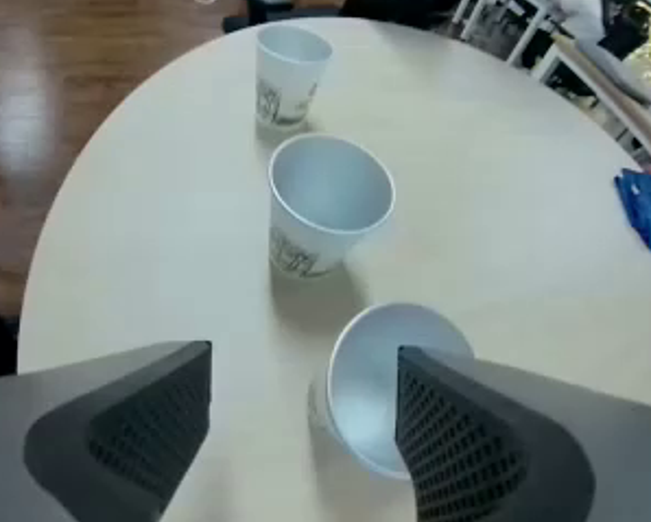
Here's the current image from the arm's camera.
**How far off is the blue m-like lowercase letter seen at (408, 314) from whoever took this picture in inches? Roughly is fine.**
I'd need a view that shows the blue m-like lowercase letter, and this one doesn't.

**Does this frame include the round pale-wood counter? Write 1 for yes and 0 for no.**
1

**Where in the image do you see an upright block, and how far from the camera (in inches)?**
I can't answer that: there isn't an upright block in the photo.

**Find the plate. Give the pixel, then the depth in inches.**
This image doesn't seem to have a plate in it.

